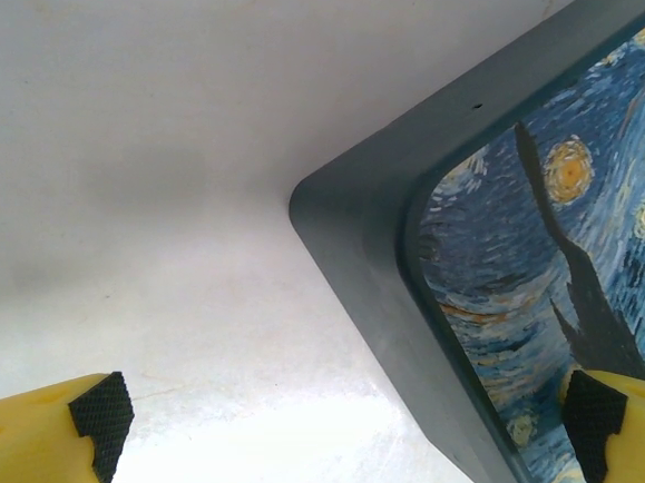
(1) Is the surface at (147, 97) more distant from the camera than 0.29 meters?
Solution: no
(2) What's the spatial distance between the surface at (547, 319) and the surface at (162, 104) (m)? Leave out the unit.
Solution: 0.113
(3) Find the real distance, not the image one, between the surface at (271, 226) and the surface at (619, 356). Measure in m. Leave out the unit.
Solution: 0.099
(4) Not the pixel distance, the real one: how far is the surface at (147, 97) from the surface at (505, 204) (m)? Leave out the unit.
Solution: 0.100
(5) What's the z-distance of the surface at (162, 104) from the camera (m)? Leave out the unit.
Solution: 0.125
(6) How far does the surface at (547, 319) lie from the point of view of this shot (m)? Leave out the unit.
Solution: 0.087
